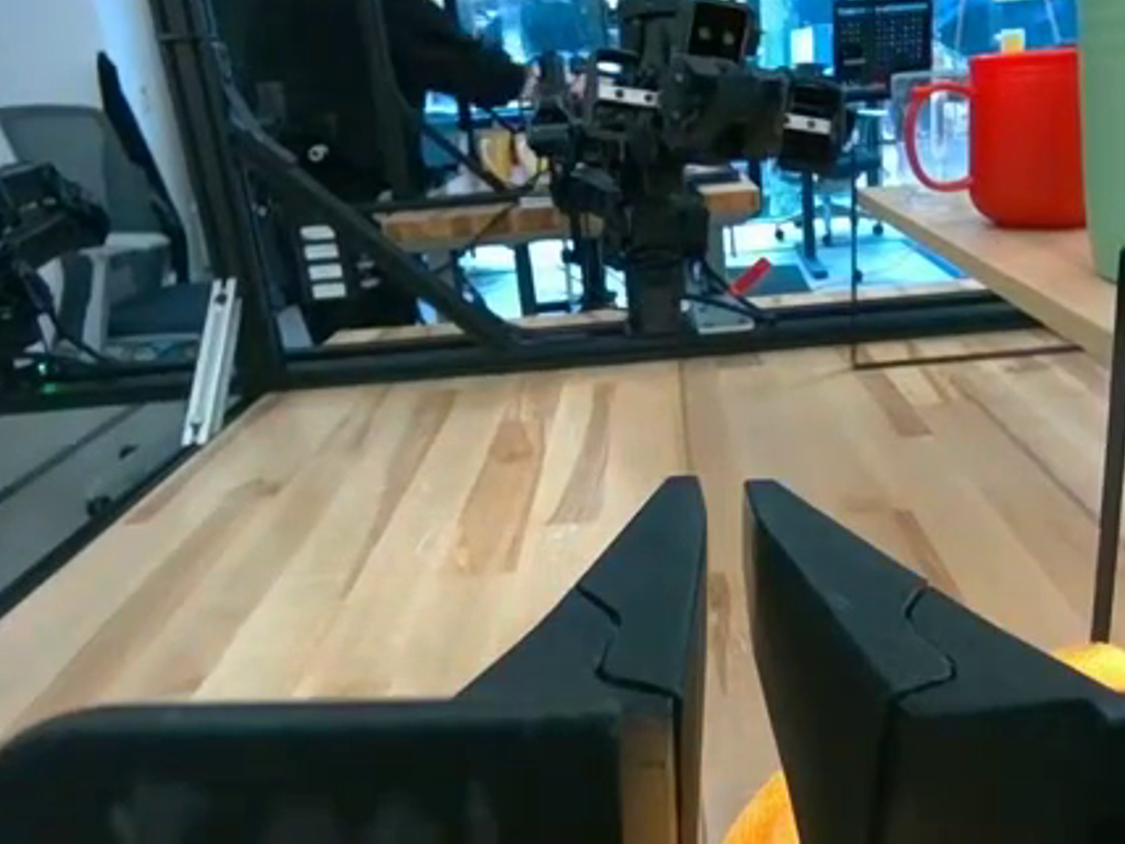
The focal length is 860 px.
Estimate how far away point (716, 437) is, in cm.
60.4
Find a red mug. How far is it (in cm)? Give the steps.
Pixel: (1023, 182)
Edge pixels: (988, 57), (997, 225)
Apparent span = sqrt((997 - 988)^2 + (225 - 57)^2) = 168 px
Actual span ≈ 8.9 cm
Depth = focal length * actual span / apparent span = 860 * 8.9 / 168 = 45.6 cm
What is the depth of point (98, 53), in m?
3.63
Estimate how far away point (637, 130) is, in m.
0.56
